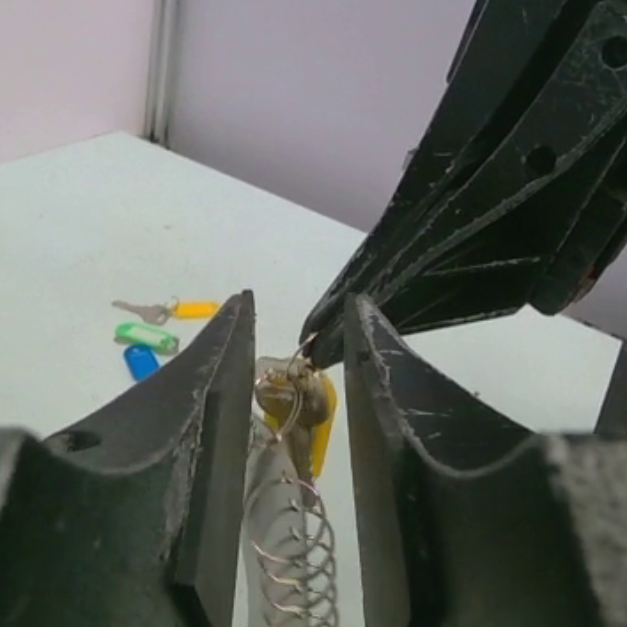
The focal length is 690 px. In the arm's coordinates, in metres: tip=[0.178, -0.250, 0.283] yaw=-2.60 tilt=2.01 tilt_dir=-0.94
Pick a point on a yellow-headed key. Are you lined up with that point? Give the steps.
Yellow-headed key: pixel (317, 420)
Going straight down, the gripper lands at: (253, 528)
Offset right in the picture: about 0.014 m
Offset up in the picture: about 0.021 m
Picture right, in the arm's axes = (cos(yaw), sin(yaw)) = (cos(-2.60), sin(-2.60)) = (-0.857, -0.516)
Picture up, in the arm's axes = (-sin(yaw), cos(yaw)) = (0.516, -0.857)
Move = offset right * picture right + offset up * picture up = 0.014 * (-0.857, -0.516) + 0.021 * (0.516, -0.857) = (-0.001, -0.025) m
Goal = tip + move = (0.178, -0.250) + (-0.001, -0.025) = (0.177, -0.275) m
Distance to move = sqrt((-0.001)^2 + (-0.025)^2) = 0.025 m
Lined up (within 0.02 m)? 0.025 >= 0.02, so no
